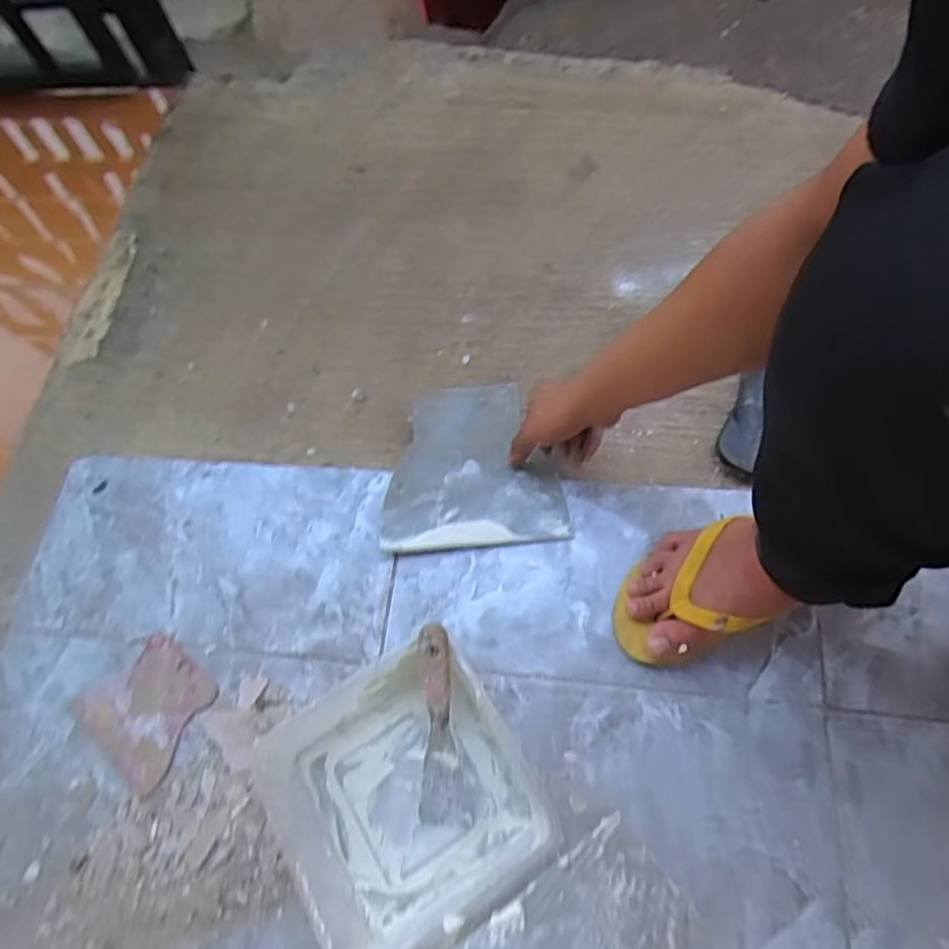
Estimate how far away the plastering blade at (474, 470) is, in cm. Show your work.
Edge pixels: (381, 515), (570, 515)
True size ≈ 20.2 cm
Apparent size = 570 - 381 = 189 px
Focal length ≈ 630 px
Distance from the camera = focal length * true size / apparent size = 630 * 20.2 / 189 = 67.3 cm
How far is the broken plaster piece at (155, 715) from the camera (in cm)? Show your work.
Edge pixels: (104, 755), (206, 670)
True size ≈ 12.9 cm
Apparent size = sqrt((206 - 104)^2 + (755 - 670)^2) = 133 px
Distance from the camera = focal length * true size / apparent size = 630 * 12.9 / 133 = 61.1 cm
